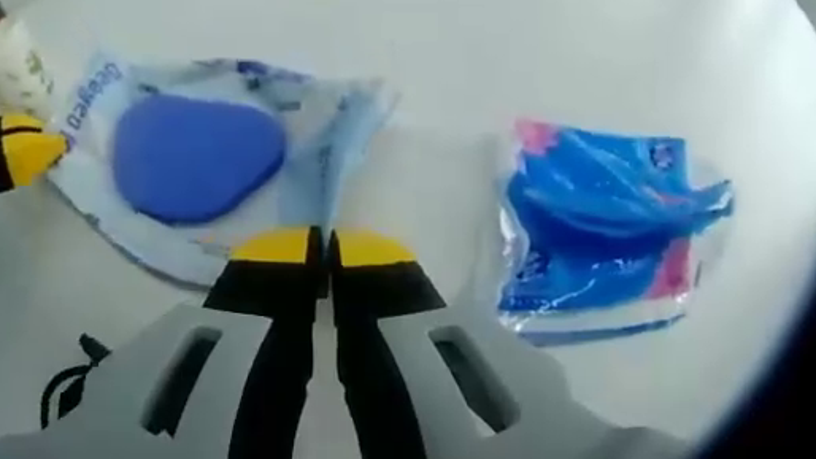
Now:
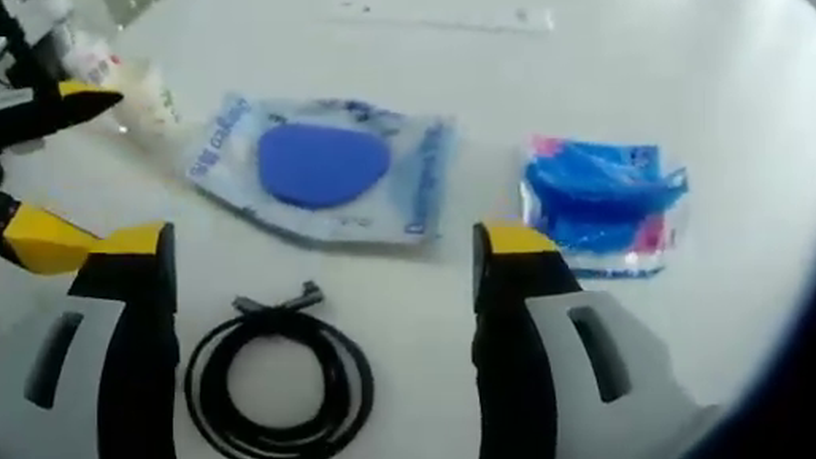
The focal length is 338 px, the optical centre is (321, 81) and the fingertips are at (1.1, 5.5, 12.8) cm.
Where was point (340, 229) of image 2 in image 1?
[201, 260]
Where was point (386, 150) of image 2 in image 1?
[281, 134]
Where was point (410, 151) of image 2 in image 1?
[314, 138]
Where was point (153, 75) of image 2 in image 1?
[17, 34]
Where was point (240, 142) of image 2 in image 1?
[101, 121]
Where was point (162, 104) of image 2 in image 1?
[28, 70]
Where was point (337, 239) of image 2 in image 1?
[195, 275]
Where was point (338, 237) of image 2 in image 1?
[198, 273]
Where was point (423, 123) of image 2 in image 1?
[333, 90]
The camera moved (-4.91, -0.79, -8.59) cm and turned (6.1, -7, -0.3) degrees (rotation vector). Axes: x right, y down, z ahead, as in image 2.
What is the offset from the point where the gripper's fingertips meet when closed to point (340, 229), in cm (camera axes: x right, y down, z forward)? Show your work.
In image 1: (201, 260)
Lens distortion: too large to triangulate
Estimated depth ~ 20.4 cm
Right of the camera ~ 1.3 cm
Down from the camera ~ 9.6 cm
From the fingertips = (right, down, depth) - fingertips = (1.3, 9.6, 20.4) - (1.1, 5.5, 12.8) = (0.2, 4.1, 7.6) cm
Would closing now pinch that exact spot? no
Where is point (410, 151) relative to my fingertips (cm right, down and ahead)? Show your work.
In image 1: (314, 138)
Lens distortion: small
Corrected for the turn = (314, 138) rotated by (-6.1, 7, 0.3) degrees = (355, 176)
Shift in x = 355 - 410 = -55 px
Pixels from centre = 355 - 321 = 34 px
Depth = (focal length * move right - pixels from centre * move ahead) / shift = (338 * (-4.91) - 34 * (-8.59)) / (-55) = (-1659.58 - (-292.06)) / (-55) = -1367.52 / (-55) = 24.9 cm
Right of the camera ~ 6.9 cm
Down from the camera ~ 5.4 cm
From the fingertips = (right, down, depth) - fingertips = (6.9, 5.4, 24.9) - (1.1, 5.5, 12.8) = (5.8, -0.1, 12.1) cm
Would closing now pinch that exact spot? no
